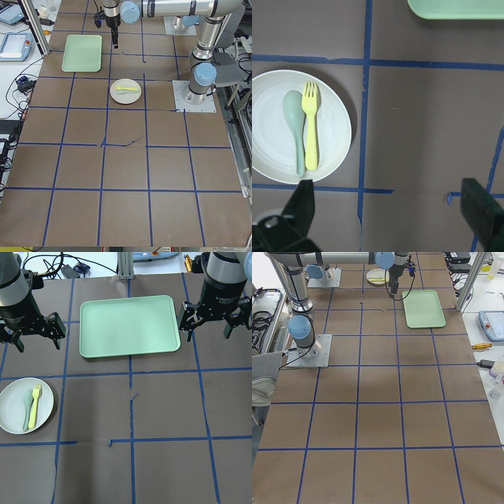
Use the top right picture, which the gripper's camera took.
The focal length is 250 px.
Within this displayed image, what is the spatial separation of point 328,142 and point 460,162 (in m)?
0.236

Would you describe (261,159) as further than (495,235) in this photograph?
Yes

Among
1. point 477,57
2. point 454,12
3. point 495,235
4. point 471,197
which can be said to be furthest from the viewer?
point 477,57

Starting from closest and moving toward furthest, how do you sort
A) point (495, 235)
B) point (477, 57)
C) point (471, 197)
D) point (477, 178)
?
1. point (495, 235)
2. point (471, 197)
3. point (477, 57)
4. point (477, 178)

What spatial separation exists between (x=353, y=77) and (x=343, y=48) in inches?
1.82

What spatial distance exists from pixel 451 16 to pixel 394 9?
8.2 cm

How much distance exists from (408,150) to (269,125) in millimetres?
244

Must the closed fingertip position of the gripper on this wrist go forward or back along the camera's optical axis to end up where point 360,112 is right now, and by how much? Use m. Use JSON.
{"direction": "forward", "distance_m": 0.251}

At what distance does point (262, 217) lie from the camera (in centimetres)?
48.1

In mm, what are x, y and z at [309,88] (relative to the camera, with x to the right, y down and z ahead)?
(-108, -59, 384)

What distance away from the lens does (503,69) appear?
0.389 m

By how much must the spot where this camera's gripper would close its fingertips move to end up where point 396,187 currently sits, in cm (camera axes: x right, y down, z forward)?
(2.9, 7.7, 30.1)

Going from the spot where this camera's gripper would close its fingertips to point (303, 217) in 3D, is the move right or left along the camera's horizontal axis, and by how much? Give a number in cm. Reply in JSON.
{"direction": "left", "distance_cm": 4.3}

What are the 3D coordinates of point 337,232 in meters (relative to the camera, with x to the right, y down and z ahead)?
(-0.082, 0.215, 0.495)

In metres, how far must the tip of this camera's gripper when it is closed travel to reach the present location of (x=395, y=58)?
0.264

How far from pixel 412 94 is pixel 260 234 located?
1.110ft

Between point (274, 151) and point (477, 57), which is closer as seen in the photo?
point (477, 57)

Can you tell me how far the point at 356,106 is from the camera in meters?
0.407

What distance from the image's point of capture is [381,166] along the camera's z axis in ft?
1.459

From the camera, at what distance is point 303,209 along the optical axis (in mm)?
121

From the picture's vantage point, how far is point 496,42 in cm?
37.5

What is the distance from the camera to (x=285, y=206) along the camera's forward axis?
0.112 meters

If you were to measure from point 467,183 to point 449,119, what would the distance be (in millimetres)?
289

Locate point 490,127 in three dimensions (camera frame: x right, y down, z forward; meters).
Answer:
(0.190, 0.003, 0.422)

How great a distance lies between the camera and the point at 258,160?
417mm

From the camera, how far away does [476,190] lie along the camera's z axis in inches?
5.03
